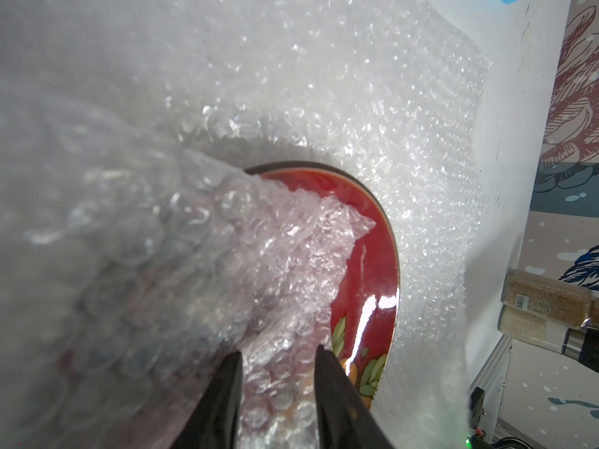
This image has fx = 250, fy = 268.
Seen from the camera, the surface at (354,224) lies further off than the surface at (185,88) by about 0.044 m.
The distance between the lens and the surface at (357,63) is 0.121 m.
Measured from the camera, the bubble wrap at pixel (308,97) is 0.106 m away.
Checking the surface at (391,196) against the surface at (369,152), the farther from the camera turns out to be the surface at (391,196).
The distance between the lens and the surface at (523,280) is 0.436 m.
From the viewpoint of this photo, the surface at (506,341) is 0.572 m away.
